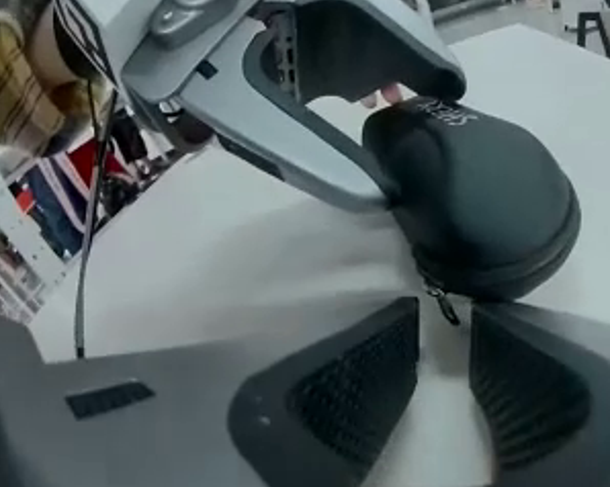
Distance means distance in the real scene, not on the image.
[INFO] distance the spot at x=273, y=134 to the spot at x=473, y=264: 8 centimeters
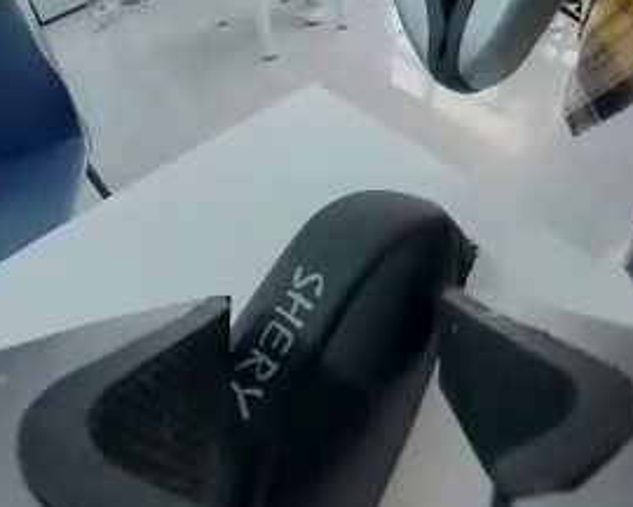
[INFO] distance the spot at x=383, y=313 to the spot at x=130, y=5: 347 centimeters
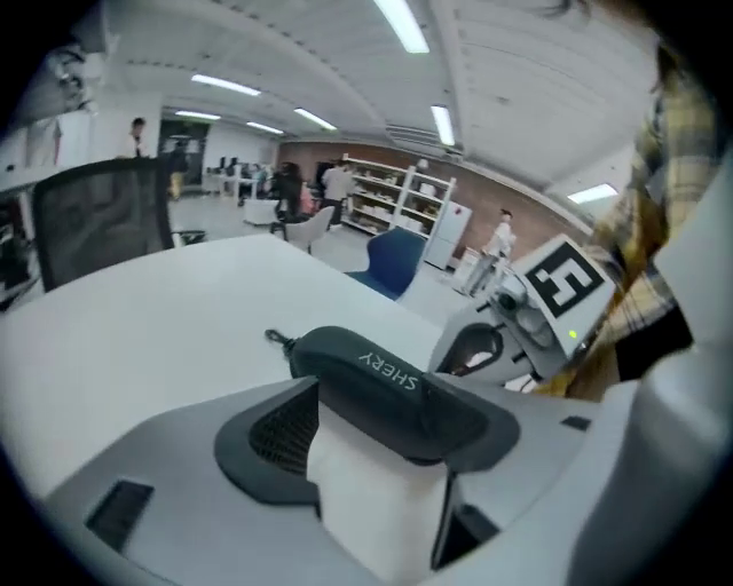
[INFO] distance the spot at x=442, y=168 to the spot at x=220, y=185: 588 centimeters
